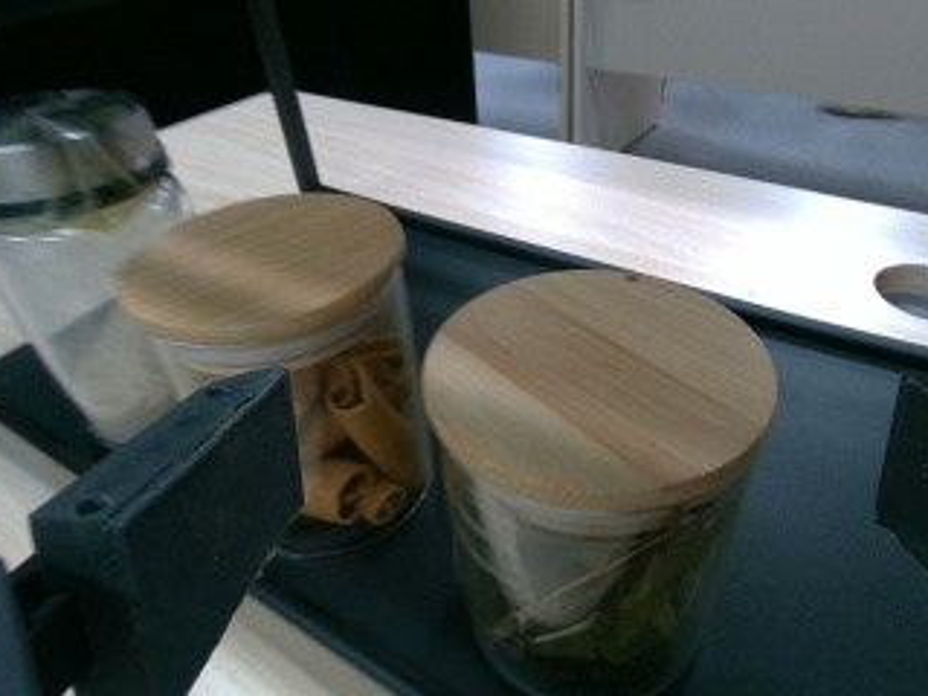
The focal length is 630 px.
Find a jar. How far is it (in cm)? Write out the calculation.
Location: (47, 158)
Opposite edges: (1, 294), (183, 203)
Span in the image = √((183 - 1)² + (294 - 203)²) = 203 px
Physical span ≈ 7.2 cm
Distance from the camera = focal length · physical span / span in the image = 630 · 7.2 / 203 = 22.3 cm
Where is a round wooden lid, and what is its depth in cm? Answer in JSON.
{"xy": [601, 375], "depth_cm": 16.1}
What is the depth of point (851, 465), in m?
0.274
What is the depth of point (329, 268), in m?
0.197
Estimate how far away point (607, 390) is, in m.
0.157
